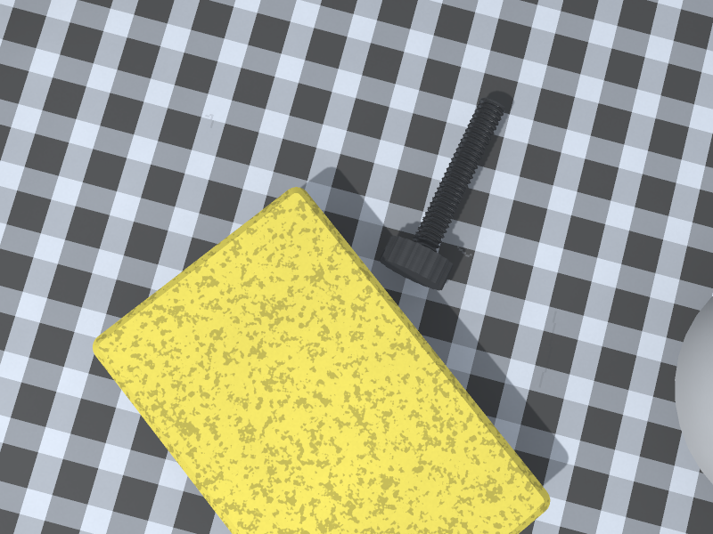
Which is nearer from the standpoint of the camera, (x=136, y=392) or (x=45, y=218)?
(x=136, y=392)

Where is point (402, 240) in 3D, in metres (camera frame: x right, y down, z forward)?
(0.012, -0.007, 0.268)

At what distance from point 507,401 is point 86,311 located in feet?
0.398

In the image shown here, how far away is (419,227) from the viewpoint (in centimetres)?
27.4

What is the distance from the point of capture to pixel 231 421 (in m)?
0.251

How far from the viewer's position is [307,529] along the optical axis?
0.248 metres

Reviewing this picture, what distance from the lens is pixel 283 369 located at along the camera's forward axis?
0.253 m

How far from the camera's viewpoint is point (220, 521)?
274 millimetres

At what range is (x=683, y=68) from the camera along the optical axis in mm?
293

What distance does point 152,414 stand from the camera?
25.1cm

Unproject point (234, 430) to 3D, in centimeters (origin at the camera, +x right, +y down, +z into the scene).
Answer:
(-3.1, 4.1, 25.1)

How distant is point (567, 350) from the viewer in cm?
28.2

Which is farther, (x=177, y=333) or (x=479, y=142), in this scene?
(x=479, y=142)

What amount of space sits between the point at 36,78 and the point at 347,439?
138mm

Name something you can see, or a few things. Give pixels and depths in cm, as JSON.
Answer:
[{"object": "bolt", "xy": [443, 206], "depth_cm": 27.3}]

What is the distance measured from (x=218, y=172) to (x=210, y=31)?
4.2 cm
